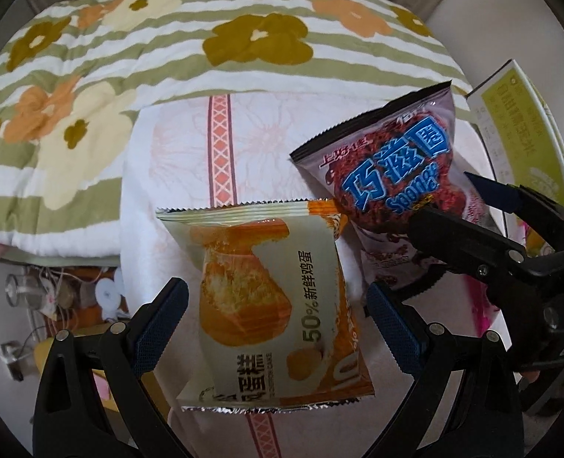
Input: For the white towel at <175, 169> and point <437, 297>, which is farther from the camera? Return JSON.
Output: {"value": "point <437, 297>"}
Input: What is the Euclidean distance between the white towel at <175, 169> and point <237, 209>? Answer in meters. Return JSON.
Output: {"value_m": 0.07}
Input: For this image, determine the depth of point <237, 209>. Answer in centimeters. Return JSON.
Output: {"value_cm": 10}
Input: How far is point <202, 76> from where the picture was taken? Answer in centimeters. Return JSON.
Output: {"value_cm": 34}
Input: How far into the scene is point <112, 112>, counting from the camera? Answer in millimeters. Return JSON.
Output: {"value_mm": 287}
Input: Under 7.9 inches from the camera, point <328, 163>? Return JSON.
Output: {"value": true}
